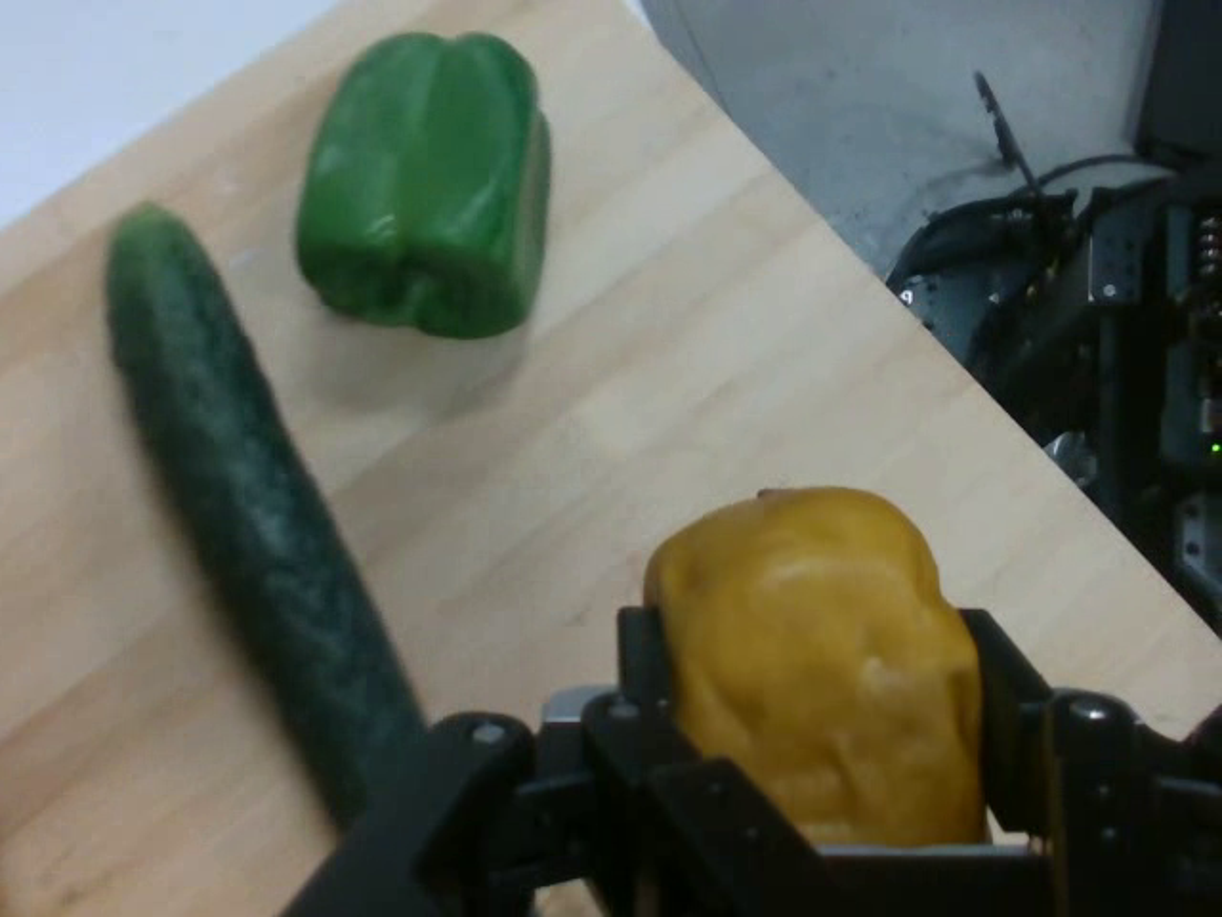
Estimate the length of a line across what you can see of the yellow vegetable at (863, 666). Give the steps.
Real size ≈ 4.2 cm
Endpoints: (672, 674), (979, 662)
Apparent size = sqrt((979 - 672)^2 + (674 - 662)^2) = 307 px
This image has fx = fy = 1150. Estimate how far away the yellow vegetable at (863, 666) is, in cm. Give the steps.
Depth = focal length * real size / apparent size = 1150 * 4.2 / 307 = 15.7 cm
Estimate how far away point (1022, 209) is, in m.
1.042
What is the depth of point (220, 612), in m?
0.341
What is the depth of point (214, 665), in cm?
33.7
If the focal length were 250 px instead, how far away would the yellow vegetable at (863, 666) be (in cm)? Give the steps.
Depth = focal length * real size / apparent size = 250 * 4.2 / 307 = 3.4 cm
